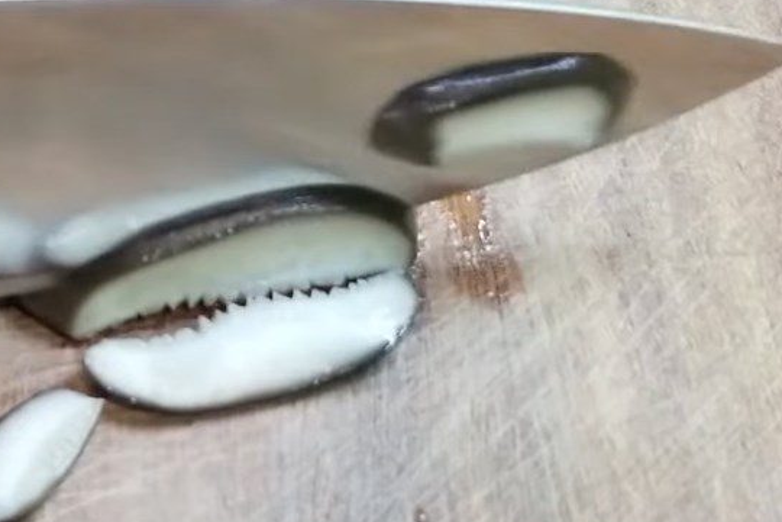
I'd like the real length of the vegetable slice with dark skin at pixel (233, 257), please. In cm, please.

~4.9 cm

